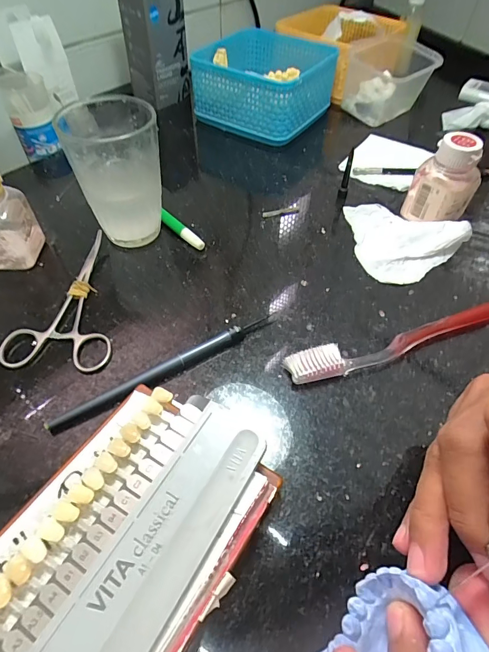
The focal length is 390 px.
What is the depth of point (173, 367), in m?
0.239
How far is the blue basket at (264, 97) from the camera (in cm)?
45.0
